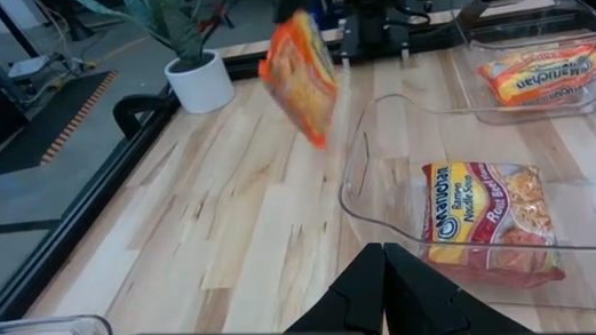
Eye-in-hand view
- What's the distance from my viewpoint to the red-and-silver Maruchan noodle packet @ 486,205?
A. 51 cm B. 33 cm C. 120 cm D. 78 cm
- B
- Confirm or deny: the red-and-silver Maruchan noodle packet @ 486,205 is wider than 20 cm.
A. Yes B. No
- B
